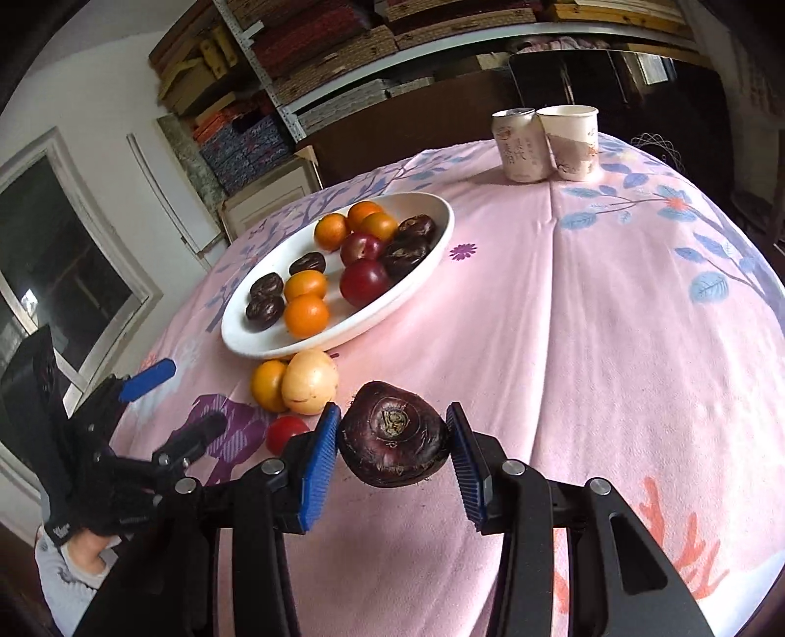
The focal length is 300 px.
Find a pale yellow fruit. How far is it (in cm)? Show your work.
Location: (309, 385)
Edges: (302, 414), (318, 350)
Span in pixels = sqrt((318 - 302)^2 + (414 - 350)^2) = 66 px
Real span: about 4.2 cm
Distance from the camera = focal length * real span / span in pixels = 300 * 4.2 / 66 = 19.1 cm
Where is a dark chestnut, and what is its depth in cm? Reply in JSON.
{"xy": [393, 439], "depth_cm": 10.0}
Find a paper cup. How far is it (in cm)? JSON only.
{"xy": [570, 127], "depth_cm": 21.8}
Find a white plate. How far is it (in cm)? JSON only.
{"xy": [347, 324], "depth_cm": 18.9}
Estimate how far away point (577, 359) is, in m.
0.14
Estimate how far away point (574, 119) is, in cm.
20.8
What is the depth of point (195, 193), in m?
1.22
